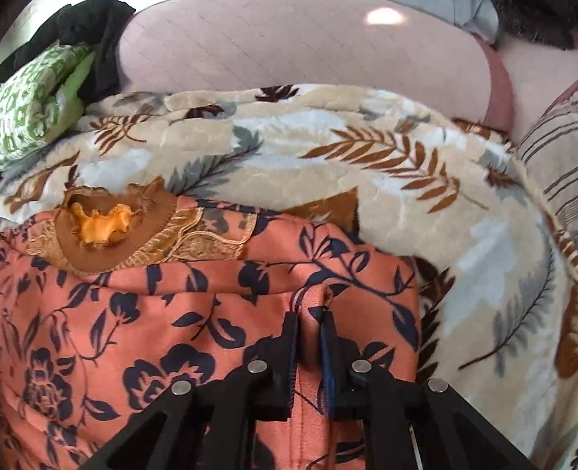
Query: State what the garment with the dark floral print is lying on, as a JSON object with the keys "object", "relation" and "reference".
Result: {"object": "floral garment", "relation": "on", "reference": "leaf-patterned bedding"}
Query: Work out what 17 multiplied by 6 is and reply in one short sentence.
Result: 17 multiplied by 6 is 102.
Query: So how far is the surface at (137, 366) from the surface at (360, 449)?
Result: Roughly 5.4in.
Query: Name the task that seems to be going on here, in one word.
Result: Folding
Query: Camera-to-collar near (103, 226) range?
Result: 7.1in, roughly.
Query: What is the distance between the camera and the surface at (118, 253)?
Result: It's roughly 6.6in from the lens.
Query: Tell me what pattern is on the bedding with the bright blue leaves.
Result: The leaves on the bedding are brown and grey rather than bright blue.
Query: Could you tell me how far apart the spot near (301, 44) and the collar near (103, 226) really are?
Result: About 12.9in, straight-line.
